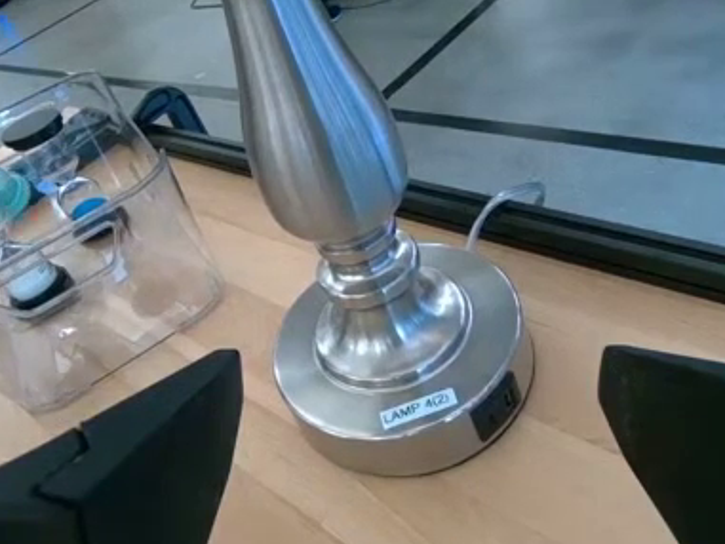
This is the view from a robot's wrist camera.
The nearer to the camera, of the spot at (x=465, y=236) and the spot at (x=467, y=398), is the spot at (x=467, y=398).
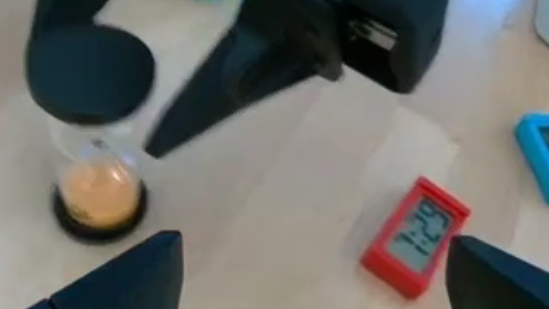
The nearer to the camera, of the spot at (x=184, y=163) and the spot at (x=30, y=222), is the spot at (x=30, y=222).
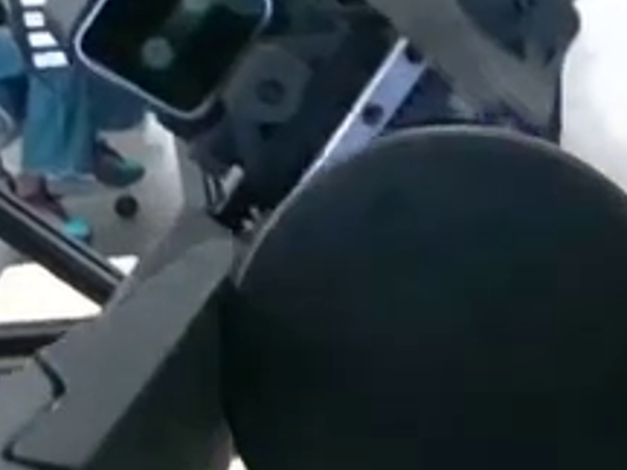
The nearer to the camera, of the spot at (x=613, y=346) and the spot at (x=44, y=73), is the spot at (x=613, y=346).
